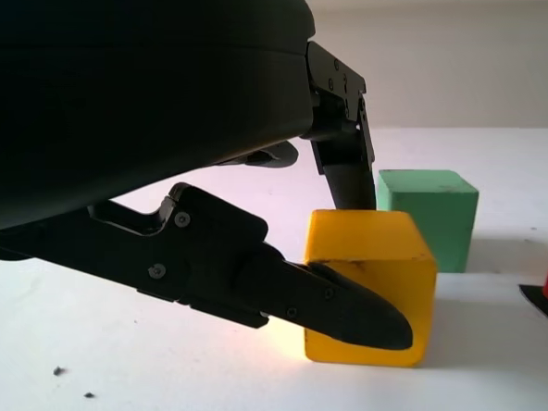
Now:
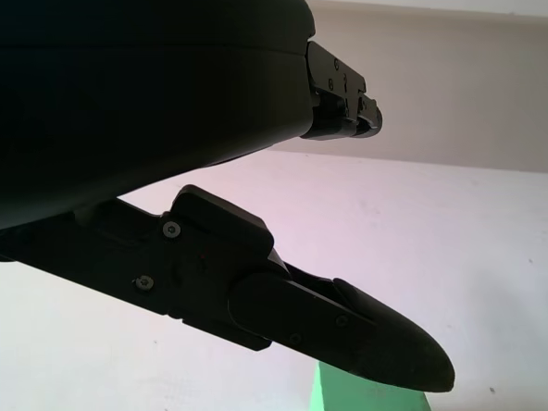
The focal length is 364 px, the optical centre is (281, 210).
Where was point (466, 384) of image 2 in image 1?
[520, 226]
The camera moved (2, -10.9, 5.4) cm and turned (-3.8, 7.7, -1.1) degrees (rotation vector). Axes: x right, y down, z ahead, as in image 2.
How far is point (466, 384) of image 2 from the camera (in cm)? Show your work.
Match in image 1: (520, 226)
Lens distortion: small
Without the rotation = (520, 226) rotated by (3.8, -7.7, 1.1) degrees = (455, 205)
Parallax in y = 205 - 384 = -179 px
Pixels from centre = 205 - 210 = -5 px
Depth = (focal length * move down - pixels from centre * move ahead) / parallax = (364 * (-10.9) - (-5) * 5.4) / (-179) = (-3967.6 - (-27)) / (-179) = -3940.6 / (-179) = 22.0 cm
